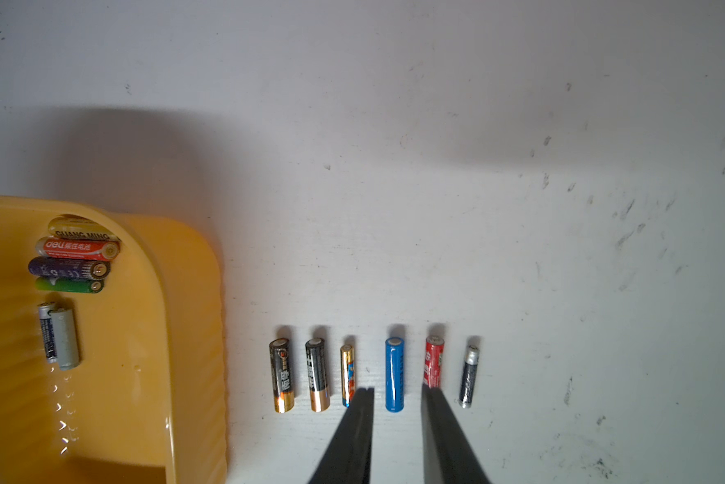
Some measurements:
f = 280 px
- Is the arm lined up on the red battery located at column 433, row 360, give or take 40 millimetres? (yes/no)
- no
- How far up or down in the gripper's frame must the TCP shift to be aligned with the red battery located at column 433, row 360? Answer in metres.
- down: 0.065 metres
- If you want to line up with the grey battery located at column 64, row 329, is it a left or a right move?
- left
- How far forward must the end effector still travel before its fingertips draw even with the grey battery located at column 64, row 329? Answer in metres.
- approx. 0.092 metres
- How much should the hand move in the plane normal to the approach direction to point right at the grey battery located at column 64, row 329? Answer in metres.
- left: 0.244 metres; down: 0.055 metres
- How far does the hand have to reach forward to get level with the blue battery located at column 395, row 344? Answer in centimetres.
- approx. 8.3 centimetres
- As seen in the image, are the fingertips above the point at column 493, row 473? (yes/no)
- yes
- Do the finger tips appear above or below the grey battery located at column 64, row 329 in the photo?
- below
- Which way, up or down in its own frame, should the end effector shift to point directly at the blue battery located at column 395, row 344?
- down
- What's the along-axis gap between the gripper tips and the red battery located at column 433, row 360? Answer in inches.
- approx. 3.0 inches
